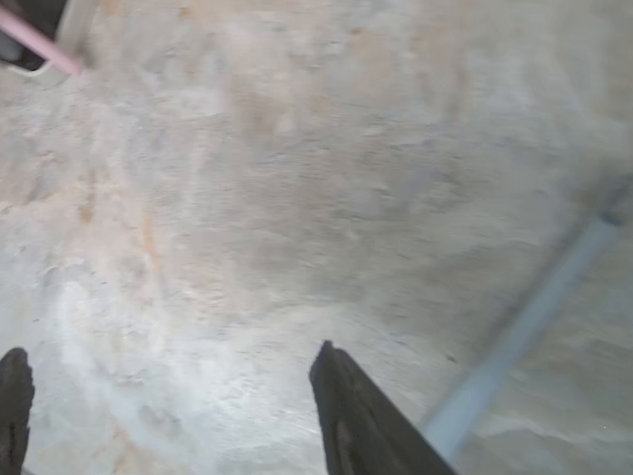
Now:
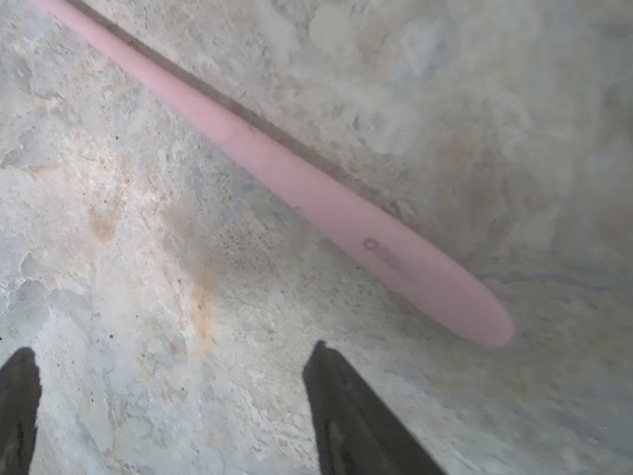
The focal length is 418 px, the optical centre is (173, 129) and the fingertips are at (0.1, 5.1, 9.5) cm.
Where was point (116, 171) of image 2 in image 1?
[88, 179]
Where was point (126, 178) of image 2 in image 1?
[94, 180]
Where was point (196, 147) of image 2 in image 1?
[126, 148]
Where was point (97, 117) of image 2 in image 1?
[74, 154]
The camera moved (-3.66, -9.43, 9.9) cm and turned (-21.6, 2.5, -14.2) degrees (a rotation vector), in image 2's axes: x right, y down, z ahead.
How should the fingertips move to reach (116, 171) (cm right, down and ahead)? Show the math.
In image 1: (88, 179)
Lens distortion: small
Corrected for the turn = (88, 179) rotated by (21.6, -2.5, 14.2) degrees = (75, -6)
Shift in y = -6 - 171 = -177 px
Pixels from centre = -6 - 129 = -135 px
Depth = (focal length × move down - pixels from centre × move ahead) / shift = (418 × (-9.43) - (-135) × 9.9) / (-177) = (-3941.74 - (-1336.5)) / (-177) = -2605.24 / (-177) = 14.7 cm
Right of the camera = (x - centre x) × depth / focal length = (116 - 173) × 14.7 / 418 = -2.0 cm
Down from the camera = (y - centre y) × depth / focal length = (171 - 129) × 14.7 / 418 = 1.5 cm
Offset = (right, down, depth) - fingertips = (-2.0, 1.5, 14.7) - (0.1, 5.1, 9.5) = (-2.1, -3.6, 5.2) cm
Between the fingers? no
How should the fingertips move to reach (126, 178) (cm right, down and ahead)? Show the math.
In image 1: (94, 180)
Lens distortion: small
Corrected for the turn = (94, 180) rotated by (21.6, -2.5, 14.2) degrees = (81, -4)
Shift in y = -4 - 178 = -182 px
Pixels from centre = -4 - 129 = -133 px
Depth = (focal length × move down - pixels from centre × move ahead) / shift = (418 × (-9.43) - (-133) × 9.9) / (-182) = (-3941.74 - (-1316.7)) / (-182) = -2625.04 / (-182) = 14.4 cm
Right of the camera = (x - centre x) × depth / focal length = (126 - 173) × 14.4 / 418 = -1.6 cm
Down from the camera = (y - centre y) × depth / focal length = (178 - 129) × 14.4 / 418 = 1.7 cm
Offset = (right, down, depth) - fingertips = (-1.6, 1.7, 14.4) - (0.1, 5.1, 9.5) = (-1.7, -3.4, 4.9) cm
Between the fingers? no
